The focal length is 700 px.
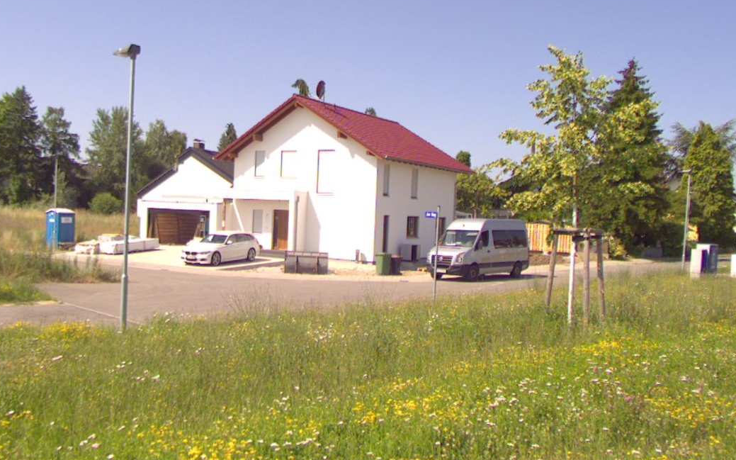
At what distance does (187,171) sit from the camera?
71973 millimetres

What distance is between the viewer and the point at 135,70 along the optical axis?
39.5ft

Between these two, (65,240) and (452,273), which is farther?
(65,240)

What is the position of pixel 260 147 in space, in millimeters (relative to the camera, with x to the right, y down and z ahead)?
(-5912, -4386, 38105)

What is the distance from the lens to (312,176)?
3653 centimetres

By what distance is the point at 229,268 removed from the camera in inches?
1218

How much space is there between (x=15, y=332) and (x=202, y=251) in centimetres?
2049

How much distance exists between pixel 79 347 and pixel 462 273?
2110cm

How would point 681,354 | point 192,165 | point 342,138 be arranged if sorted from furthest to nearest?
point 192,165
point 342,138
point 681,354

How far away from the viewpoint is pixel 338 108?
38.4 meters

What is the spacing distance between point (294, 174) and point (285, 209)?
1.93 m

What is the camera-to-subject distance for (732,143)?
232 ft

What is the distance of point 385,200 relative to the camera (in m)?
35.5

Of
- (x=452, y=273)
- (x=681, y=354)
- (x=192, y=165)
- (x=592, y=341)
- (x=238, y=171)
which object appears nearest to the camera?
(x=681, y=354)

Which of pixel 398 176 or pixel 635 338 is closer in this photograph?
pixel 635 338

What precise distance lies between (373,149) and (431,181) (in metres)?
7.36

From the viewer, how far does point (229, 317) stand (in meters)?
11.8

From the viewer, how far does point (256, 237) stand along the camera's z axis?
34.5 meters

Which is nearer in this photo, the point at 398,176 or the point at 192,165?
the point at 398,176

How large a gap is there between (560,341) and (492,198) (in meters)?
49.2

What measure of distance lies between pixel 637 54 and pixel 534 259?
737 inches

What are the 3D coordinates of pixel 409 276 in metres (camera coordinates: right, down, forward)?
(1.67, 1.87, 30.46)

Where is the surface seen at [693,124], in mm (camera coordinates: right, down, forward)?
(29475, -9363, 69645)
